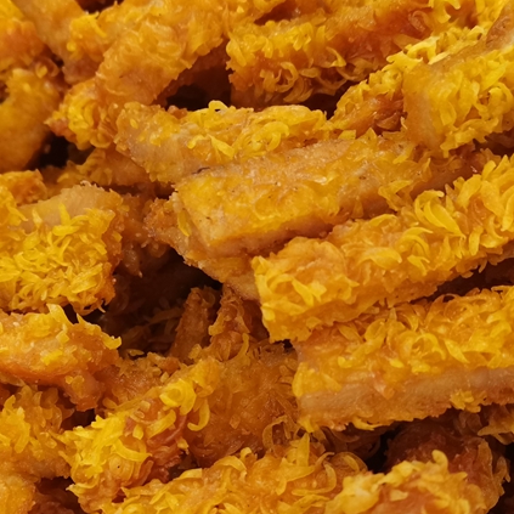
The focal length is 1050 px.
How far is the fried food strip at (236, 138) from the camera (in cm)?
25.8
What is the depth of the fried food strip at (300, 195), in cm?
28.2
